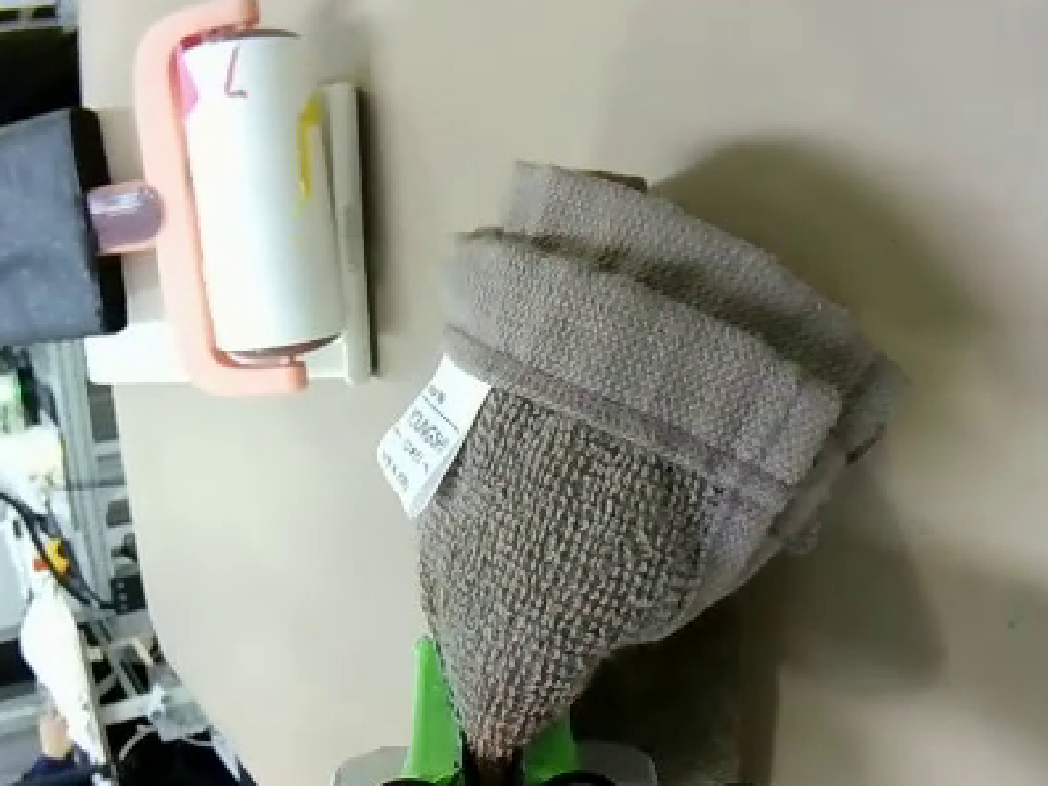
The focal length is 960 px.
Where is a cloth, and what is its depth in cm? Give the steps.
Pixel: (685, 399)
Edge pixels: (451, 688), (732, 239)
Apparent span = sqrt((732 - 451)^2 + (688 - 239)^2) = 530 px
Actual span: about 7.1 cm
Depth = focal length * actual span / apparent span = 960 * 7.1 / 530 = 12.9 cm
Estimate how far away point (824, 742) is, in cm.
19.6
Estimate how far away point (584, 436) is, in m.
0.120
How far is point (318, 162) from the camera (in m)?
0.313
